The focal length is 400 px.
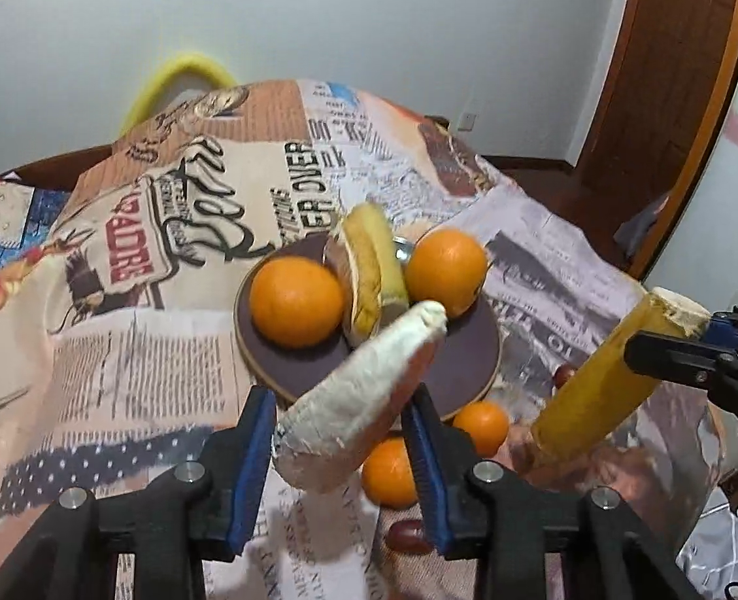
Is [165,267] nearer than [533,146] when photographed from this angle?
Yes

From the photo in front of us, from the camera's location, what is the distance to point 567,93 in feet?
6.097

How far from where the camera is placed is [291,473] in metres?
0.114

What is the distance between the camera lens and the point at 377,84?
4.890 feet

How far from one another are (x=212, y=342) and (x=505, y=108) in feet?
6.600

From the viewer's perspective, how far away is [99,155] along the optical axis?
69.1 cm

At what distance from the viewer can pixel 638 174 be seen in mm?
1724

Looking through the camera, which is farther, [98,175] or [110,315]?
[98,175]

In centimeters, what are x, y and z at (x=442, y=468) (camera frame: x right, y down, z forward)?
(1.6, 3.6, 8.1)

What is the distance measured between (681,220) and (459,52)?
1144 millimetres

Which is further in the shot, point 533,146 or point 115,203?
point 533,146

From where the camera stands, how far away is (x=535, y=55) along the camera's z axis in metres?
1.625

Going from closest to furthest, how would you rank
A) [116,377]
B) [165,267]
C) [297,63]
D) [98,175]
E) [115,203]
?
[116,377] < [165,267] < [115,203] < [98,175] < [297,63]

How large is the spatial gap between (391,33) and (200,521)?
1690 millimetres

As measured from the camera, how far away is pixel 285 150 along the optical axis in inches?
20.33

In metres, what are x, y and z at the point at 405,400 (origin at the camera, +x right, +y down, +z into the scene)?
(0.010, 0.028, 0.109)

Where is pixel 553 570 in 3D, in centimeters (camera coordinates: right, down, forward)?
(10.2, 14.4, 16.3)

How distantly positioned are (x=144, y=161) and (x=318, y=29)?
1081 millimetres

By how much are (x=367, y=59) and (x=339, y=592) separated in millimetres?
1649

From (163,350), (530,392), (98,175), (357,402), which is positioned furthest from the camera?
(98,175)

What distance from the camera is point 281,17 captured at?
1152 millimetres

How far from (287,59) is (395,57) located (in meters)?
0.450

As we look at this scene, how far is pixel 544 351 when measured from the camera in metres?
0.301
